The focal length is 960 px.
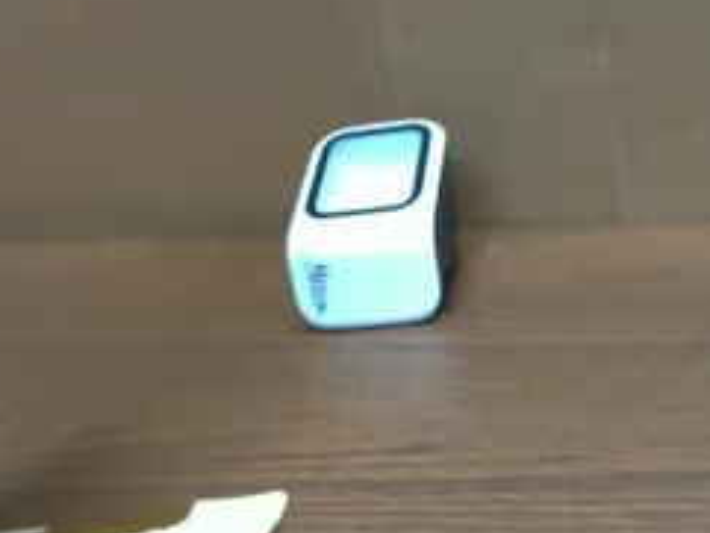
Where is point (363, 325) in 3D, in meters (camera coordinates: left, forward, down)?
(-0.007, 0.575, 0.035)

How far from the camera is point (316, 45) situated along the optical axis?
67.7 cm

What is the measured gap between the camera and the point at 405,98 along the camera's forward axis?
66.3 centimetres

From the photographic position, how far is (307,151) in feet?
2.364

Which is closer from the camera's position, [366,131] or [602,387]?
[602,387]

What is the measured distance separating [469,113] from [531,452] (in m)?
0.291

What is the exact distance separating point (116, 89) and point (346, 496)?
468 millimetres

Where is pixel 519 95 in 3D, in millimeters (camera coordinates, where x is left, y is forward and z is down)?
(-109, 620, -111)

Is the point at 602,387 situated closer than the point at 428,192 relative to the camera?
Yes

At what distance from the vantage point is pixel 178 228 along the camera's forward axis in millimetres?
817

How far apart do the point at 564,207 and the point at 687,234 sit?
0.290ft

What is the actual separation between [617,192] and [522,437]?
24.2cm

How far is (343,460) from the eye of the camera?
0.451 metres

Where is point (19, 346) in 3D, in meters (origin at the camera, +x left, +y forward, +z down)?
(0.223, 0.669, 0.054)

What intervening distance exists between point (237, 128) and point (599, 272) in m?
0.312

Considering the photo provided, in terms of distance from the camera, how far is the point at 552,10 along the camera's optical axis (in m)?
0.586

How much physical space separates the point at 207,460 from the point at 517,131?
0.300 meters

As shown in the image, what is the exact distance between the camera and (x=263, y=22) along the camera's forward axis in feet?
2.261

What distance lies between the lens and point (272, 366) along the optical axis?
1.817 feet

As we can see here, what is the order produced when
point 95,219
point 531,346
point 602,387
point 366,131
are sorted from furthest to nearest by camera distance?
point 95,219
point 366,131
point 531,346
point 602,387

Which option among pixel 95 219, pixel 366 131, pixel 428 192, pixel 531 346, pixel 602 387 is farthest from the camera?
pixel 95 219

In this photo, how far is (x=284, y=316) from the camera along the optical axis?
2.017ft
